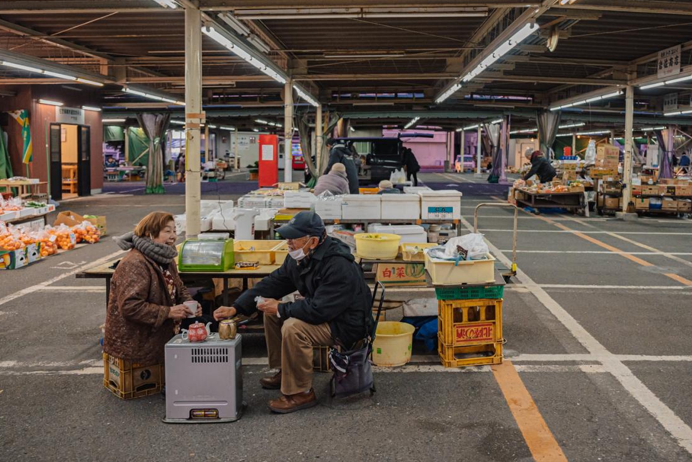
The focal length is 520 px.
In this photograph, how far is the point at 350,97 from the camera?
79.5 feet

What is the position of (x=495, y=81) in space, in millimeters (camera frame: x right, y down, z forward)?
(5105, -5092, 16852)

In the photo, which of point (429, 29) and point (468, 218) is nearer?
point (429, 29)

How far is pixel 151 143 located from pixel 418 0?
20.5 metres

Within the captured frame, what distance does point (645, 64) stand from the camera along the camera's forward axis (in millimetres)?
14302

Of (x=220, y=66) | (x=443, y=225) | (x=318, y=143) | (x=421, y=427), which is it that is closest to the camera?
(x=421, y=427)

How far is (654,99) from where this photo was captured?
915 inches

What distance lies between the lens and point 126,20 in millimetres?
11056

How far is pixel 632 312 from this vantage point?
611cm

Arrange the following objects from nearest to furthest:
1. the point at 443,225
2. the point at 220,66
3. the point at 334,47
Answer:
the point at 443,225 < the point at 334,47 < the point at 220,66

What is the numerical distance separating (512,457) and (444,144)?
164ft

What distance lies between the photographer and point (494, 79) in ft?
52.1

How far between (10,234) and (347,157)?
620 centimetres

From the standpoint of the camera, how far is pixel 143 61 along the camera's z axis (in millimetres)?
16059

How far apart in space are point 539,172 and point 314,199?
10.9m

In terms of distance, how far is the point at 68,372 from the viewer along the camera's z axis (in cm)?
496

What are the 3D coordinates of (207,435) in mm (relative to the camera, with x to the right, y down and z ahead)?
(-916, 1370, 3812)

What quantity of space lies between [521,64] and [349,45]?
18.3ft

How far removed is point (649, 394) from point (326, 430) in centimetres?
258

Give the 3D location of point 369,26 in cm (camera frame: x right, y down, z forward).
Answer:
(52, -445, 1096)

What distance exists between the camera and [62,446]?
3747mm

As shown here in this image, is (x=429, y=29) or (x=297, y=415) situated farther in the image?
(x=429, y=29)
